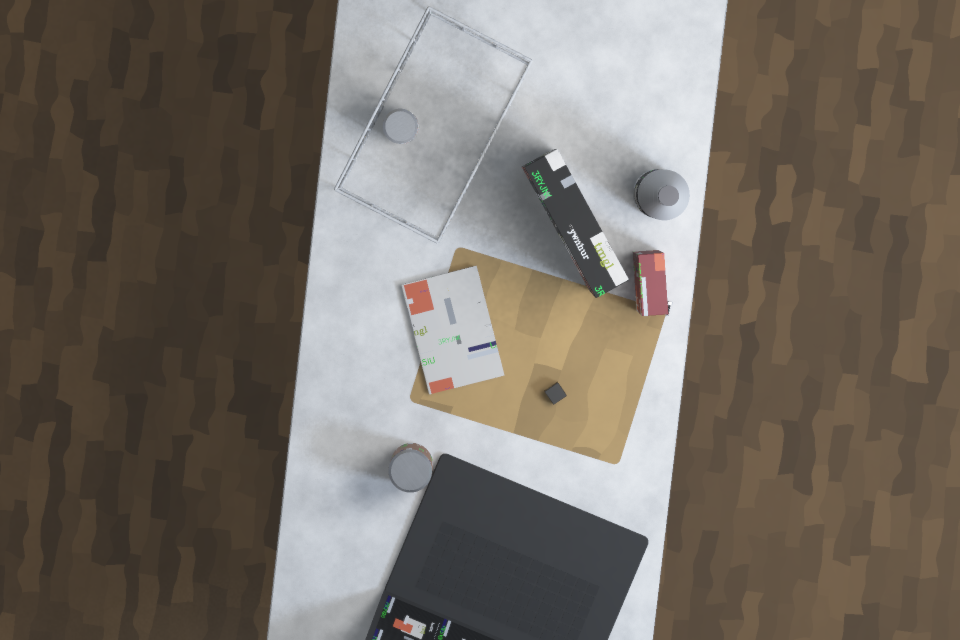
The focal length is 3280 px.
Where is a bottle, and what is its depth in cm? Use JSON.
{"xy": [661, 194], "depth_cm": 476.8}
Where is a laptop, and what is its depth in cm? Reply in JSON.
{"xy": [504, 565], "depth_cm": 508.5}
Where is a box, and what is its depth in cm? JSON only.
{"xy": [650, 282], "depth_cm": 490.7}
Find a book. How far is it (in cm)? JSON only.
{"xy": [452, 330], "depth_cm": 506.6}
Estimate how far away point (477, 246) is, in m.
5.072
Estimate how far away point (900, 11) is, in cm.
573.6
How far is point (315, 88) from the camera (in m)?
5.741
